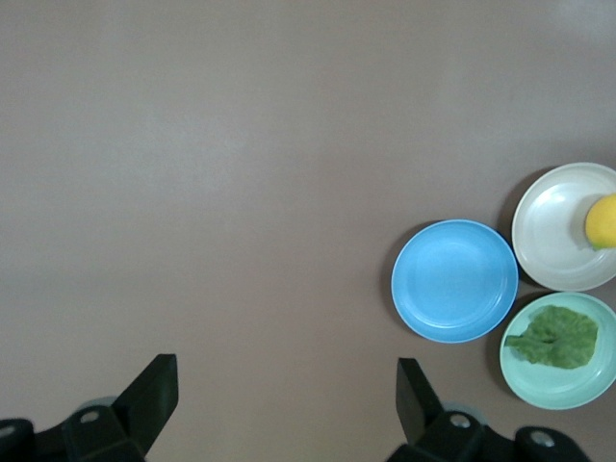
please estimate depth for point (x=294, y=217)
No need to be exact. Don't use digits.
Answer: Fifty-nine centimetres
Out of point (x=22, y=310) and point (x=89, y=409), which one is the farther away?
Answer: Point (x=22, y=310)
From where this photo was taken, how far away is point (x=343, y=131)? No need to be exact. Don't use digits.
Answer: Fifty-seven centimetres
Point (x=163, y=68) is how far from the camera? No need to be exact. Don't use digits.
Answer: Fifty-six centimetres
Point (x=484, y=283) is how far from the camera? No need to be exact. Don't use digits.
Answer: Fifty-nine centimetres
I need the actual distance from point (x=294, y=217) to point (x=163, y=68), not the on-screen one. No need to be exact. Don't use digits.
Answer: Thirty centimetres
